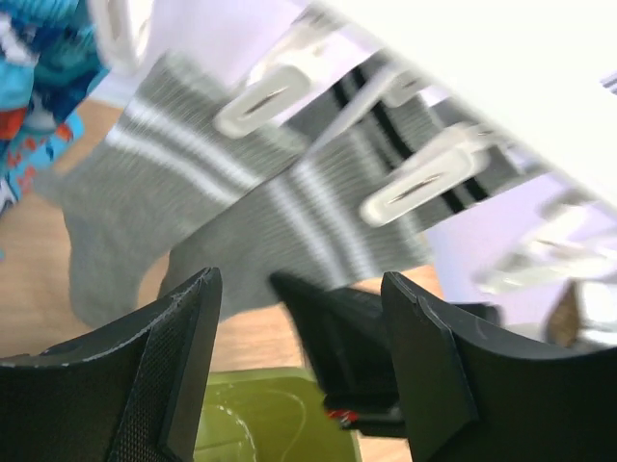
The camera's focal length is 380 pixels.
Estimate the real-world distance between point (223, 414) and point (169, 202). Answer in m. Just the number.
0.304

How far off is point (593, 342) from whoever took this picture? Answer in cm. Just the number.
16.0

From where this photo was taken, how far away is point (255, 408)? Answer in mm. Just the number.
400

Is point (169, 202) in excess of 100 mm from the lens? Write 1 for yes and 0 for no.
1

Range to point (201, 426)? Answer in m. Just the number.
0.395

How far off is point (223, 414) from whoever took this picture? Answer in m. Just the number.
0.412

